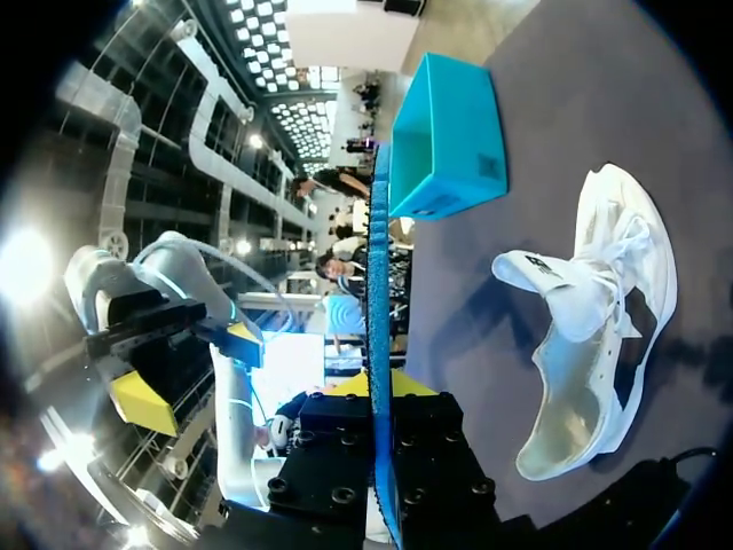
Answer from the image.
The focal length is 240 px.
Depth comparison between the spot at pixel (558, 128) and the spot at pixel (584, 321): which is farther?
Options: the spot at pixel (584, 321) | the spot at pixel (558, 128)
the spot at pixel (558, 128)

How far does the spot at pixel (282, 116) lie from the point of view of this shot?
Options: 11.1 m | 20.6 m | 6.0 m
6.0 m

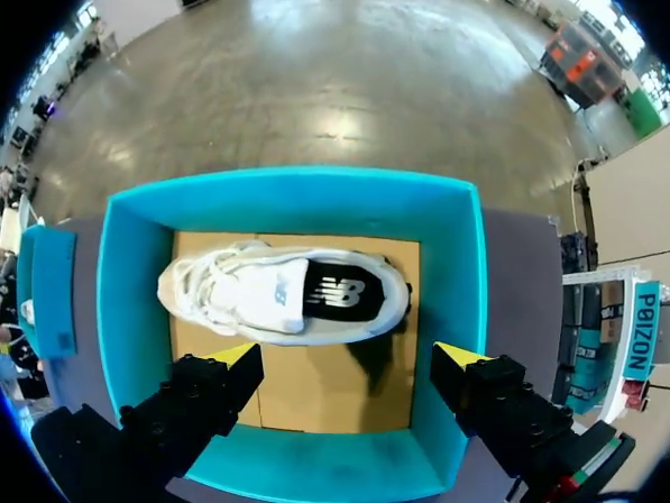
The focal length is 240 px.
Depth comparison between the spot at pixel (189, 119) and the spot at pixel (400, 183): which is farther?
Options: the spot at pixel (400, 183) | the spot at pixel (189, 119)
the spot at pixel (189, 119)

How far does the spot at pixel (449, 334) lie from the point of view of this shot? Use m.
0.2 m.

